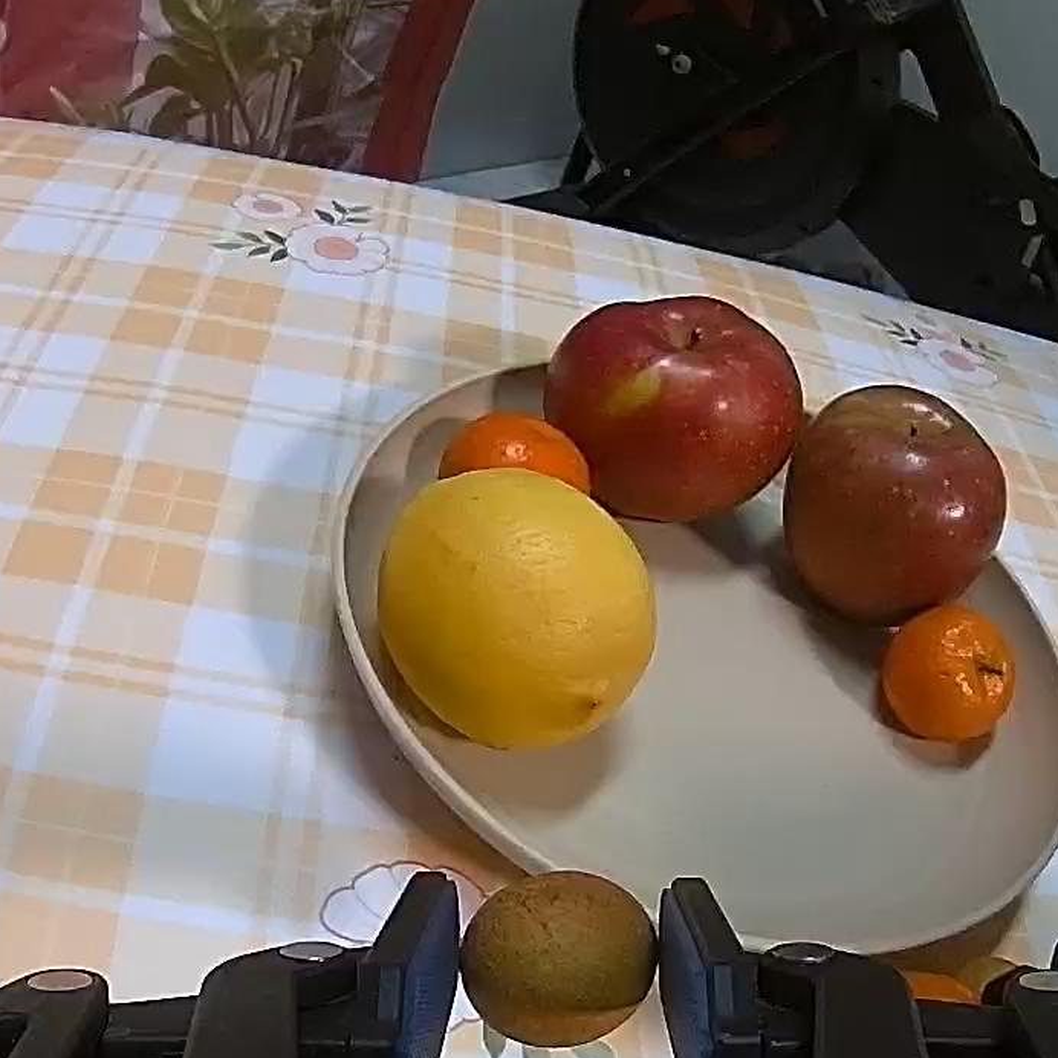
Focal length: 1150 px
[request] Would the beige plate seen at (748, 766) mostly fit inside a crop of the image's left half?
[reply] no
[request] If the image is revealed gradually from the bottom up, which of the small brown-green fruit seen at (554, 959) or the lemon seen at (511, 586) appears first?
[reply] the small brown-green fruit
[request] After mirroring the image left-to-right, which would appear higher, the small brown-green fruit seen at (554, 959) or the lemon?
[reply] the lemon
